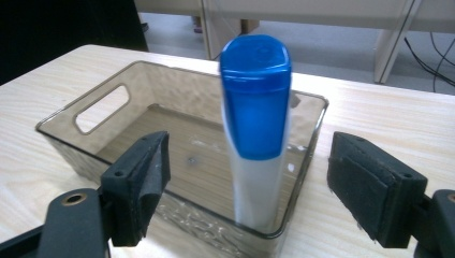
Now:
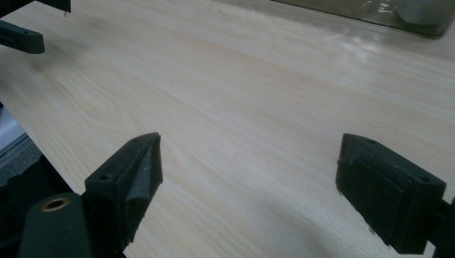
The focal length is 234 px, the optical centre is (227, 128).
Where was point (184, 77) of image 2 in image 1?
out of view
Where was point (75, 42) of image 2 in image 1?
out of view
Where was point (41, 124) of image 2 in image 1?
out of view
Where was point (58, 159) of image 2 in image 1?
out of view
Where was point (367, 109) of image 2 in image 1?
out of view
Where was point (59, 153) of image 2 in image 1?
out of view
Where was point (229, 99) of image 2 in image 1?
out of view
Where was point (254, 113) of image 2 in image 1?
out of view
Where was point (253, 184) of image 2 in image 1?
out of view
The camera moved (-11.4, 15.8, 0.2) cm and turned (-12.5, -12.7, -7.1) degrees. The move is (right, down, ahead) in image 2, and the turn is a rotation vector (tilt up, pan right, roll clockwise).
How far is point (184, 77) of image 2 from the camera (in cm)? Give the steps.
Same point in image 1: out of view, so can't triangulate
Estimated depth ≈ 23.0 cm
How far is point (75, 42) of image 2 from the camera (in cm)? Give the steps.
Same point in image 1: out of view, so can't triangulate
Estimated depth ≈ 31.5 cm
